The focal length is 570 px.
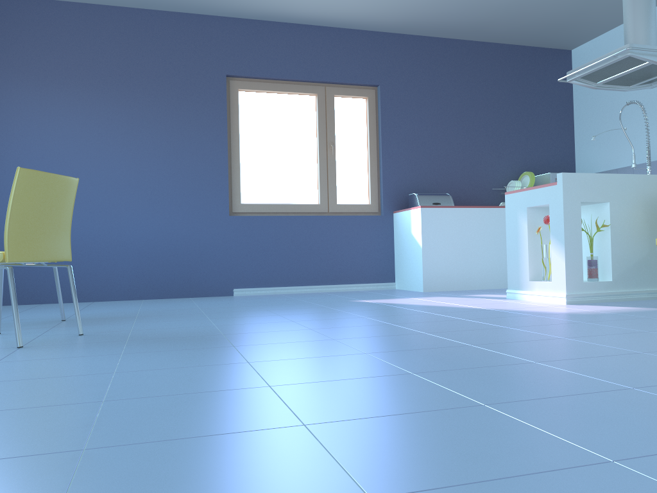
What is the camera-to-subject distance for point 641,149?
5305 mm

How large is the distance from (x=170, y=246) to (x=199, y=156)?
32.5 inches

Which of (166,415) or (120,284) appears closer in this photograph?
(166,415)

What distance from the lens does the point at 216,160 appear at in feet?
16.5

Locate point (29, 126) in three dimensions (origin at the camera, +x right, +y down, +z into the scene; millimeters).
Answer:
(-2429, -976, 4618)

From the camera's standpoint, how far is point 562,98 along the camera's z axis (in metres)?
6.11

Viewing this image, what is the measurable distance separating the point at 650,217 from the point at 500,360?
2.55m

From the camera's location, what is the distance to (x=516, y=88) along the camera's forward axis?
595 cm

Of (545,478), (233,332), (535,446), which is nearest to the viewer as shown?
(545,478)

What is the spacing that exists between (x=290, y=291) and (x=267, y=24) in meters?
2.45

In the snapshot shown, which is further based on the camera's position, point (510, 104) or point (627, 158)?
point (510, 104)

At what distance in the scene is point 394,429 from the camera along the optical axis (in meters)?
1.04

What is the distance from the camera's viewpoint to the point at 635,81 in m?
4.20

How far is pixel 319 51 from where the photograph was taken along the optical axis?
5343mm

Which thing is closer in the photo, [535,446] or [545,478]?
[545,478]

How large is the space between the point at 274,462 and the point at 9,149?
4576mm

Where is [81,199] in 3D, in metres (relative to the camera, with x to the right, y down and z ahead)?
(-2.05, -0.39, 4.72)

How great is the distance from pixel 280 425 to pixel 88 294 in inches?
161

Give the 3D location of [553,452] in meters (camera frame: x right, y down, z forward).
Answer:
(0.36, 0.33, 0.90)

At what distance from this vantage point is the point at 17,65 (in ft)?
15.1

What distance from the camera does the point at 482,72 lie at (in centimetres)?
584

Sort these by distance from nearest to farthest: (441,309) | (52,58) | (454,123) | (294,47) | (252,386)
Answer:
(252,386), (441,309), (52,58), (294,47), (454,123)

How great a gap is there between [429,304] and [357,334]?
4.74 feet
